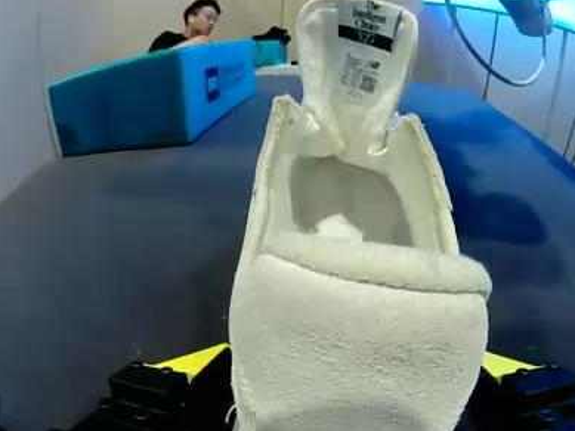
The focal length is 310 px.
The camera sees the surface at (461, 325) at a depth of 1.7 inches.
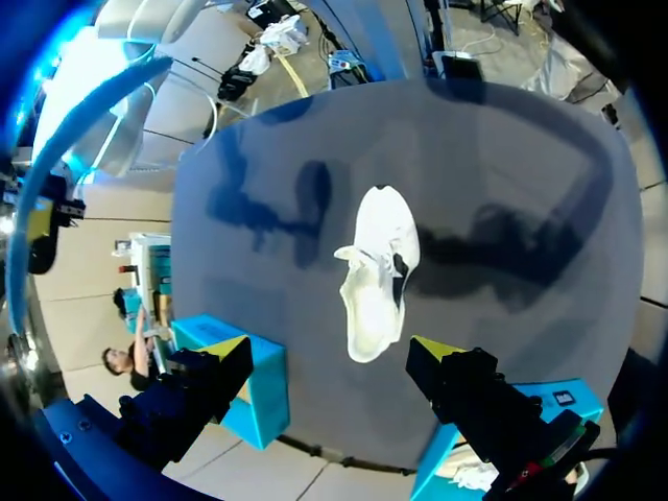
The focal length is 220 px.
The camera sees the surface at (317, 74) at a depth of 51.6 inches.
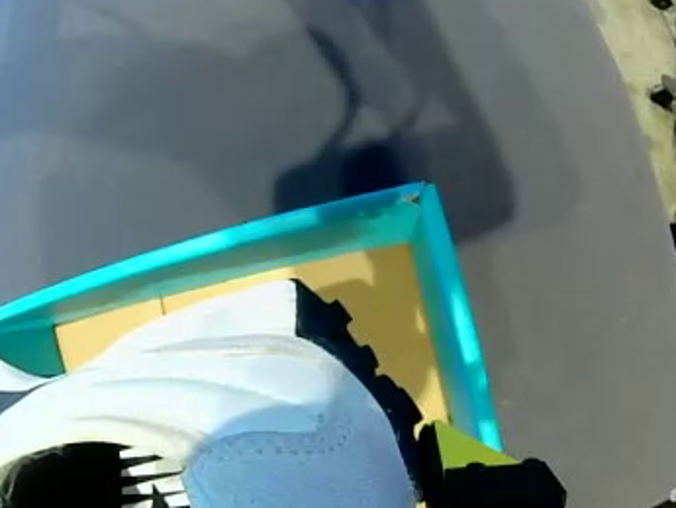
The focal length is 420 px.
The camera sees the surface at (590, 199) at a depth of 11.8 inches.
